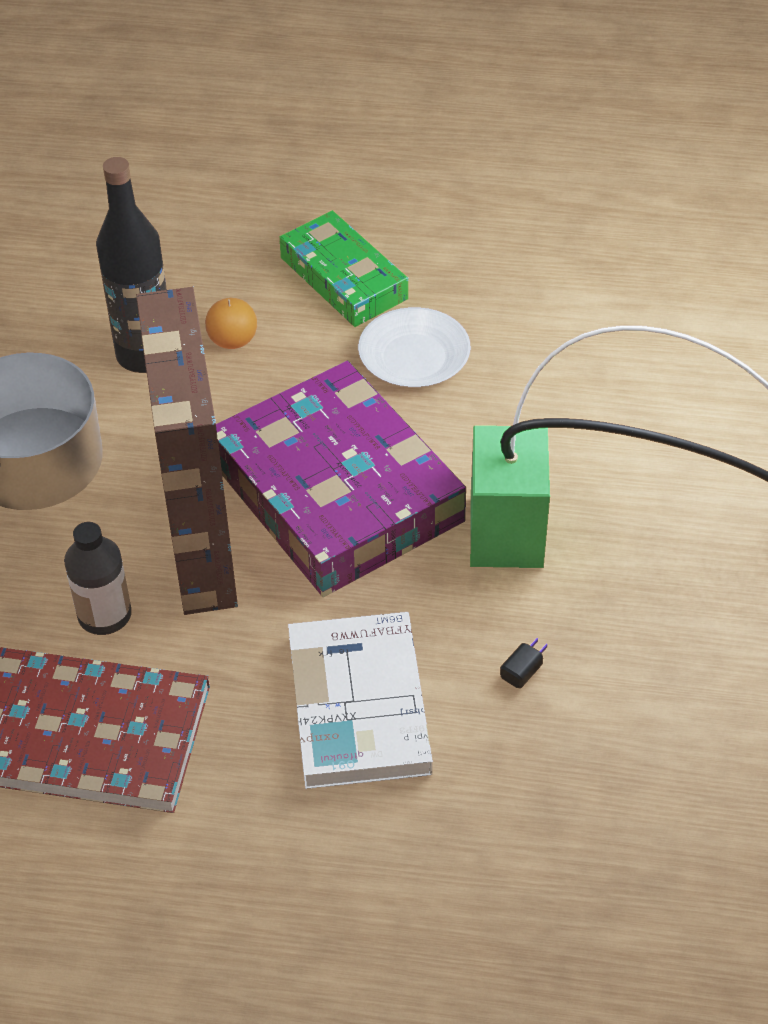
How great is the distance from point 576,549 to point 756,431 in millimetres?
295

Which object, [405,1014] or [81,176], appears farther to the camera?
[81,176]

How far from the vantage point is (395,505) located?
204.7 centimetres

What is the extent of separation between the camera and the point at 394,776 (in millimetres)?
1889

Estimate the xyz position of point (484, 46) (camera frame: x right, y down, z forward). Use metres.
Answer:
(0.151, -0.699, 2.708)

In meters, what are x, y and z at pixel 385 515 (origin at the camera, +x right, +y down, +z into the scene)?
(0.002, 0.004, 2.038)

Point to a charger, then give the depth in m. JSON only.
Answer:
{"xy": [522, 664], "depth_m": 1.951}

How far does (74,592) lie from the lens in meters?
1.97

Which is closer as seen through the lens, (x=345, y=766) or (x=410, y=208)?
(x=345, y=766)

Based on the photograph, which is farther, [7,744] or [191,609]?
[191,609]

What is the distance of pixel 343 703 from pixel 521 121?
1047mm

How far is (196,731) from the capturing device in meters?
1.93

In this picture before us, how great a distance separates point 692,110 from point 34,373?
1.05m

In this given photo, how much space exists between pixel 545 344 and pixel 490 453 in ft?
1.11

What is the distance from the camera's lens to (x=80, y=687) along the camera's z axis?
76.42 inches

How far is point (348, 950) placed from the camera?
1765 mm

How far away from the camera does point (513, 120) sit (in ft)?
8.51

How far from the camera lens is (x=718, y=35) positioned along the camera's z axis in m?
2.72
